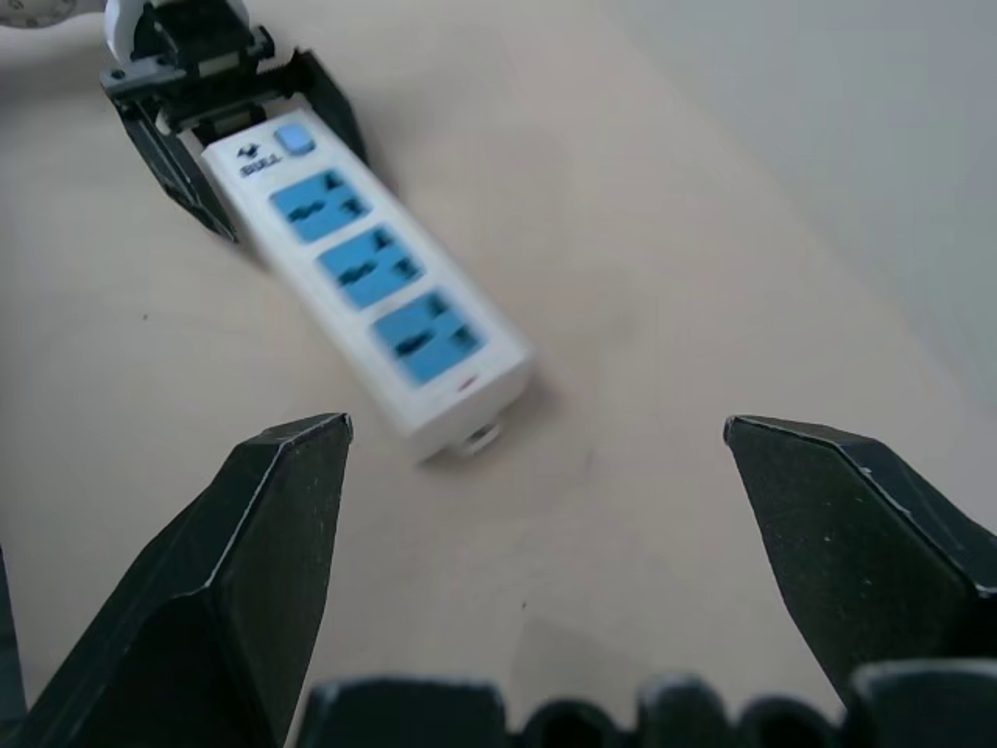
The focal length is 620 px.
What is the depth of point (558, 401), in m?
0.261
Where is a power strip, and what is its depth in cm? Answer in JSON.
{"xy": [438, 354], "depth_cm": 23.0}
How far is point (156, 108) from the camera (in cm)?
27.2
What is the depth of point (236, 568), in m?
0.061
